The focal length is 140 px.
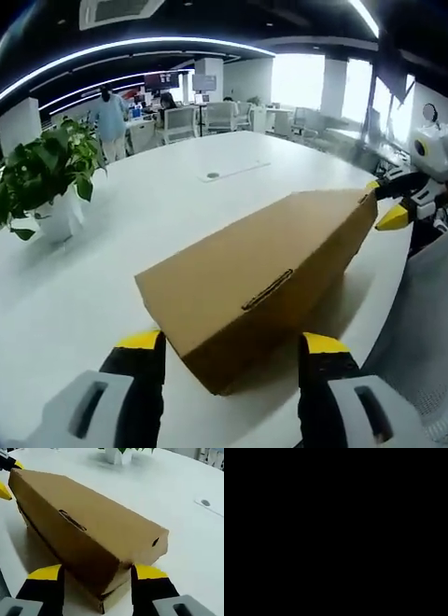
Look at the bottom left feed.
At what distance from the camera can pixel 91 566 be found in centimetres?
11.7

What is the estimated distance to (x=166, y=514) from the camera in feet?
1.293

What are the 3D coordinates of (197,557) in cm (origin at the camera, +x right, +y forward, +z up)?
(19.8, 29.0, -6.8)

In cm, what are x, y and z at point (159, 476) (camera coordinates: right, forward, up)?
(21.1, 56.5, 23.1)

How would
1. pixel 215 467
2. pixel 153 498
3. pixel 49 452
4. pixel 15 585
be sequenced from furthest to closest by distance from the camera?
pixel 215 467, pixel 49 452, pixel 153 498, pixel 15 585

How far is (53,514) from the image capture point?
0.141 meters

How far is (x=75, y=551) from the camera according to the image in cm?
12.6

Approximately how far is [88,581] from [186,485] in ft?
1.876

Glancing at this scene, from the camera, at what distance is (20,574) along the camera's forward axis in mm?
245

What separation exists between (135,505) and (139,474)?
0.761ft

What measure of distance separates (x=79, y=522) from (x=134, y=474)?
0.516m

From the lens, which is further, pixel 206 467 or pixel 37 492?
pixel 206 467

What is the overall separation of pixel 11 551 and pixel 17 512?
159mm

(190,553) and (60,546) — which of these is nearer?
(60,546)

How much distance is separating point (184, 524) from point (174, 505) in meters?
0.088

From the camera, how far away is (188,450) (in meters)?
2.340

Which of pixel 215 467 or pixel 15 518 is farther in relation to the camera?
pixel 215 467

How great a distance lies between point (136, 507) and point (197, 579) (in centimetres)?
26.4

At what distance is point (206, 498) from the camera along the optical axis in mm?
459

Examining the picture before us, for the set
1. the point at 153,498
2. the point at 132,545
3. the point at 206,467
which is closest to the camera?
the point at 132,545

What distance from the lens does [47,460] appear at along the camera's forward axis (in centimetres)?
71.4

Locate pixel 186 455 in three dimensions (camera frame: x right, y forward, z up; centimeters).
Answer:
(166.9, 243.1, 153.2)

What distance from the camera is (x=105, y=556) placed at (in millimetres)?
111
